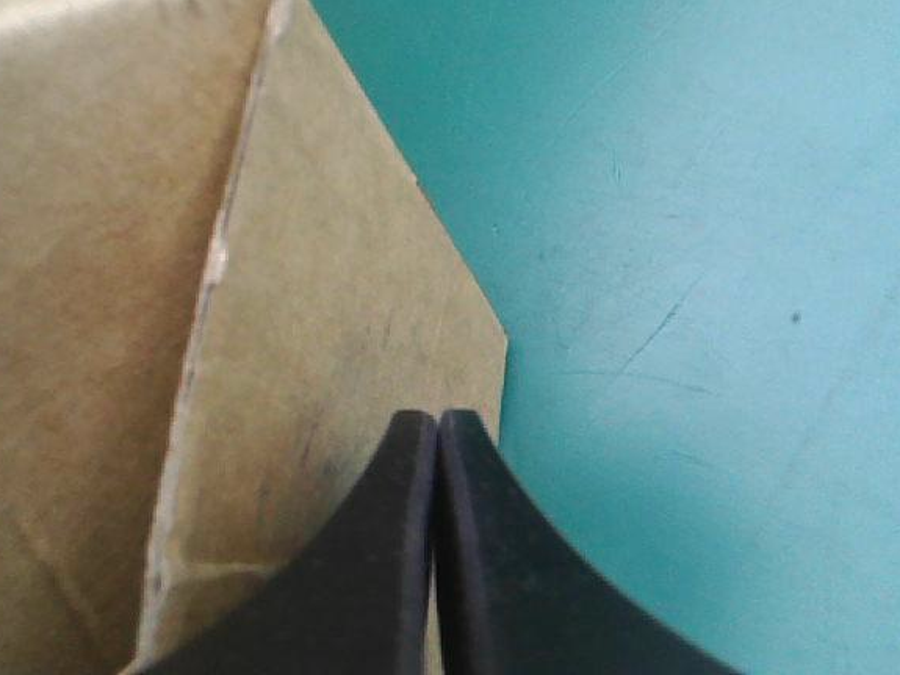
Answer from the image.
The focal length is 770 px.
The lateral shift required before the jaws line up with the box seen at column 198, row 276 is 30 mm left.
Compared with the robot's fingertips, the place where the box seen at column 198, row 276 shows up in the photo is higher.
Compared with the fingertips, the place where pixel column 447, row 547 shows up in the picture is lower.
